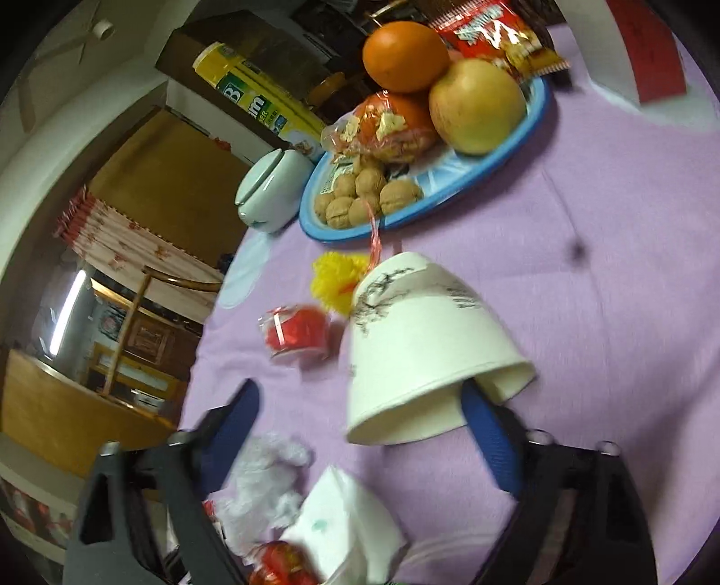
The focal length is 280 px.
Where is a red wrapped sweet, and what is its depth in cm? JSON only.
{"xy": [296, 333], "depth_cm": 17.9}
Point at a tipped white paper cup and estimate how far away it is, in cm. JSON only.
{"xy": [423, 355], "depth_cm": 9.6}
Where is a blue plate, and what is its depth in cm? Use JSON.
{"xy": [535, 112], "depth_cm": 12.8}
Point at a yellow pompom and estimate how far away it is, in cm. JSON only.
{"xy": [335, 283], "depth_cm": 16.9}
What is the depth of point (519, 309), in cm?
12.0
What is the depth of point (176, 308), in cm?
146.9
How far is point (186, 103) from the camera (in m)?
1.457
